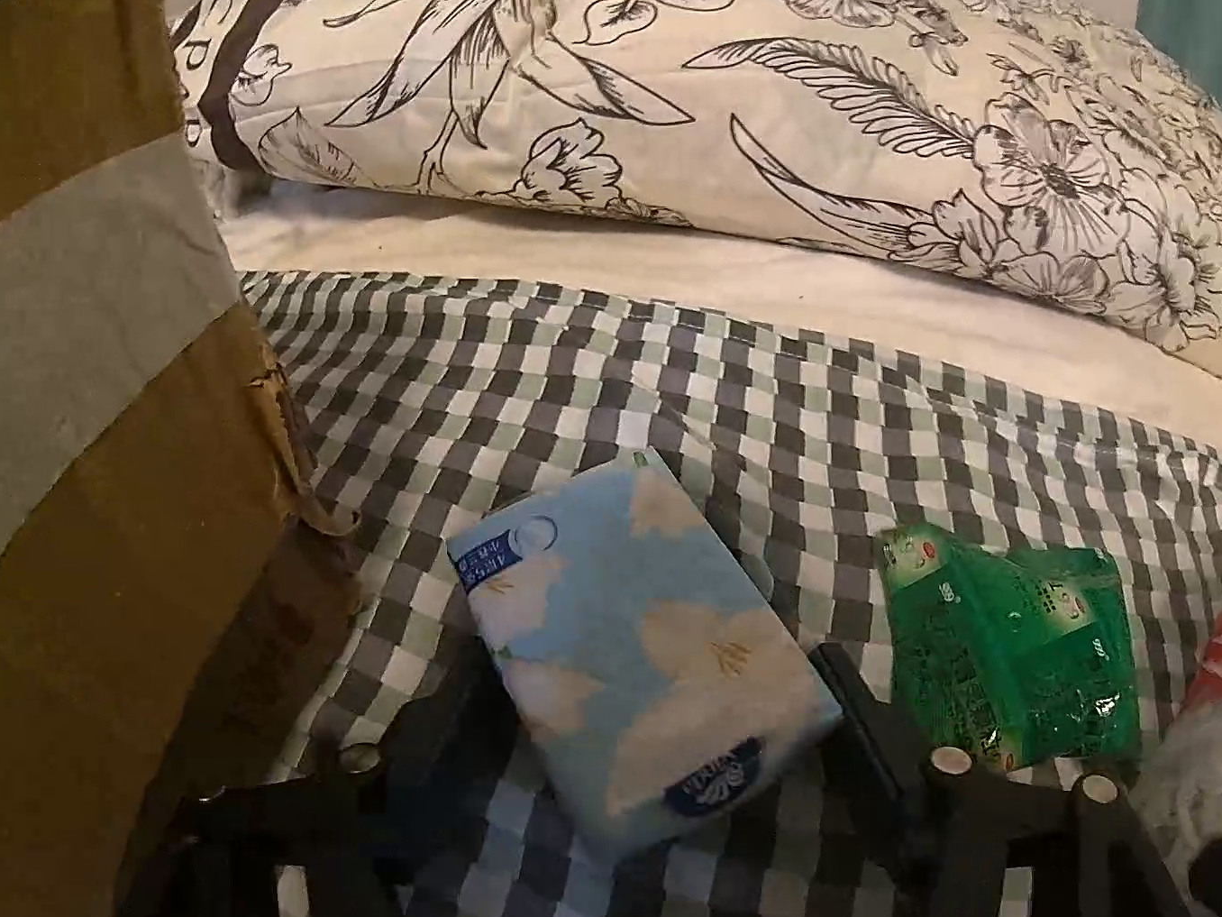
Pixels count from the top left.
Prompt: Reading the image from left to right, which do you come to first, the light blue tissue pack near [662, 690] or the green packet near [1013, 649]?
Response: the light blue tissue pack

Prompt: If a scanner bar swept this photo starting at its right side, which would it pass over sooner, the green packet near [1013, 649] or the light blue tissue pack near [662, 690]?
Response: the green packet

